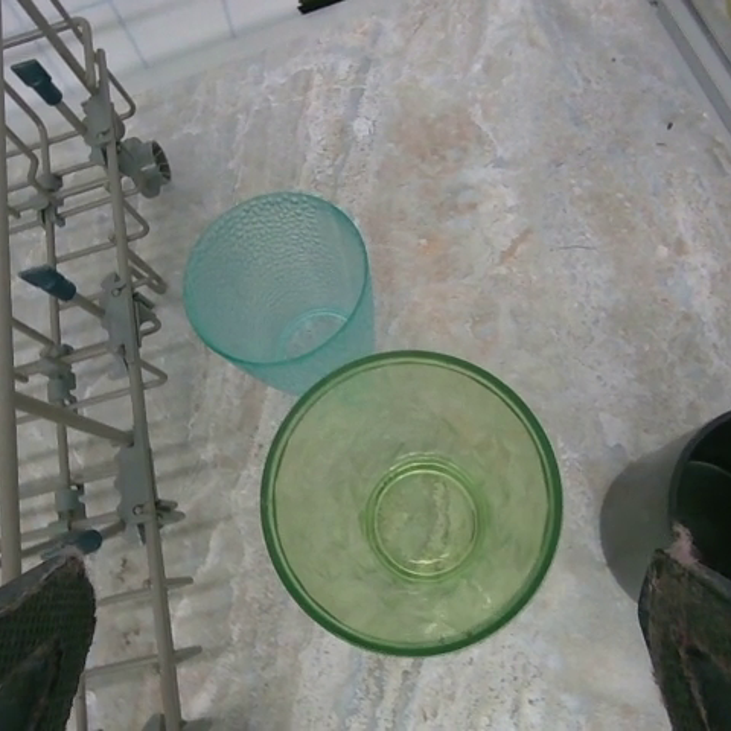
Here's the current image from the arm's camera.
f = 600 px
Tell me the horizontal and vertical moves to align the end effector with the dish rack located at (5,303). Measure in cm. Left 10.8 cm; up 1.2 cm
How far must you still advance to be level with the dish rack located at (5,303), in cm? Roughly 9.7 cm
